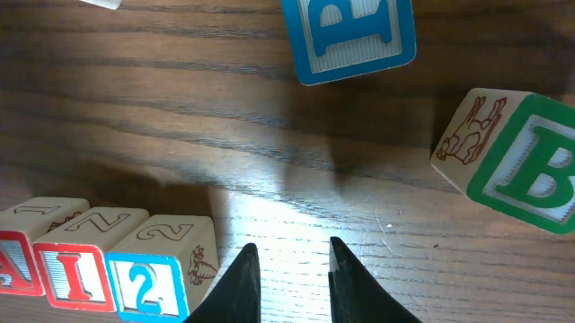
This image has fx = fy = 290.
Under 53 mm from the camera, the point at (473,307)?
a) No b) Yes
a
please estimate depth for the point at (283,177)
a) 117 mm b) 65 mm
a
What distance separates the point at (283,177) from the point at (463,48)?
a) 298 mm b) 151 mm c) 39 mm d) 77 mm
d
